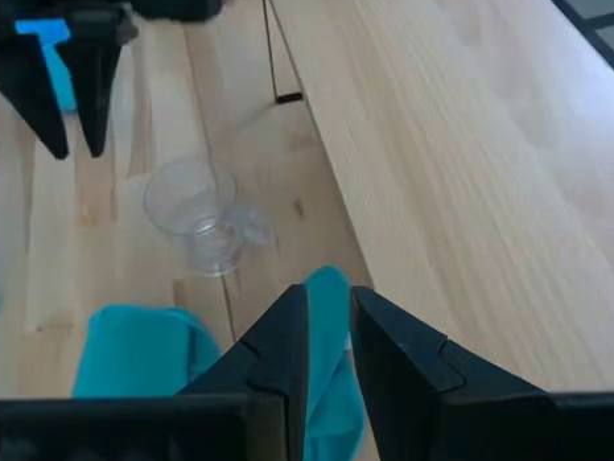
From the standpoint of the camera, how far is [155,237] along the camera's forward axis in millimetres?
402

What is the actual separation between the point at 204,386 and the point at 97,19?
221mm

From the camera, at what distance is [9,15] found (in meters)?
0.210

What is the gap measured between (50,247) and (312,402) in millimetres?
290

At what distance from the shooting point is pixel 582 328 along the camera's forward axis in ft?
0.659

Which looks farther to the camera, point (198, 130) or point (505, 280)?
point (198, 130)

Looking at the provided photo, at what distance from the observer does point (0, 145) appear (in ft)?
1.525

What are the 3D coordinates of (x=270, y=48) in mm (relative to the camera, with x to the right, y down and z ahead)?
(-45, -222, 522)

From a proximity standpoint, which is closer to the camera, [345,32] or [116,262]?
[345,32]

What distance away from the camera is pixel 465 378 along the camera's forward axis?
0.064 m

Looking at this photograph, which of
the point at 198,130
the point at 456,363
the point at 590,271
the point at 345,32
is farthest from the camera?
the point at 198,130

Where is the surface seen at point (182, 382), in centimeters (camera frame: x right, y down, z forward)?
(-9.3, 11.4, 31.9)

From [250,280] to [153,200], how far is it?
13.4cm

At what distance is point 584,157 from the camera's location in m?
0.248

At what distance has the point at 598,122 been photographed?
10.24 inches

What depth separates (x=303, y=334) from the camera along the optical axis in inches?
3.07

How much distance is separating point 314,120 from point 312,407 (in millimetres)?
186
